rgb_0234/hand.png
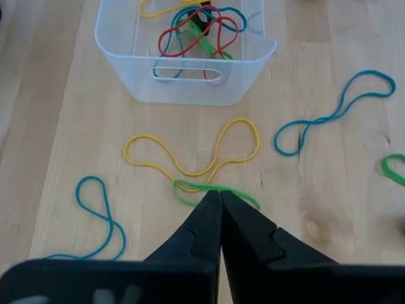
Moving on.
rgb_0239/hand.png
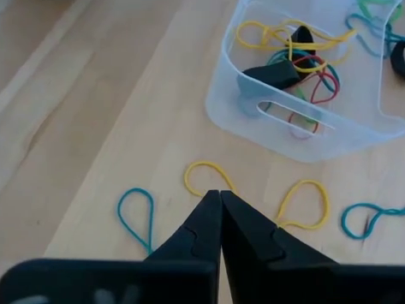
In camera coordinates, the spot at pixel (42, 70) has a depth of 23.4cm.
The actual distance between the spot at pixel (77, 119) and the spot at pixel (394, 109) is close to 33.1cm.
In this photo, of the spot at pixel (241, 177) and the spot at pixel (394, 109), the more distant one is the spot at pixel (394, 109).
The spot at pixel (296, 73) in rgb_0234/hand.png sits 30.2cm from the camera.
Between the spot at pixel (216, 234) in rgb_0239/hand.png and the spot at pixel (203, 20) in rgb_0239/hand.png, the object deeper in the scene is the spot at pixel (203, 20) in rgb_0239/hand.png.
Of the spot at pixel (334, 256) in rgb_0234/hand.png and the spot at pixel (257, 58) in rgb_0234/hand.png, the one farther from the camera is the spot at pixel (257, 58) in rgb_0234/hand.png.
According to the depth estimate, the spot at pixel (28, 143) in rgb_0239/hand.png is 20.9cm from the camera.
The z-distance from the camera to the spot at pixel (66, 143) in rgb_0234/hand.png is 26.3cm.
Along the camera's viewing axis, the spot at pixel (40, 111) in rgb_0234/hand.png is 27.2cm out.
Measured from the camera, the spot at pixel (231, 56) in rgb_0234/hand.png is 30.1cm away.
